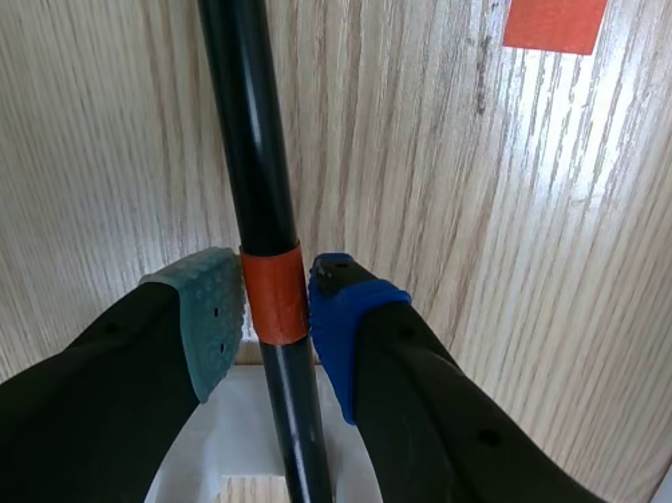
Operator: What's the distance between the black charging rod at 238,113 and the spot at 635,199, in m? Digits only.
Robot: 0.101
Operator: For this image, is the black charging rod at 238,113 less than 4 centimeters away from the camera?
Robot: no
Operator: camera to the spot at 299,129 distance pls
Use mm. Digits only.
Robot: 119
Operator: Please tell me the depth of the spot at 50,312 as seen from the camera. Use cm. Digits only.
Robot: 14.1
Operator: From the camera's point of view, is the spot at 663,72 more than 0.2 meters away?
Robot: no
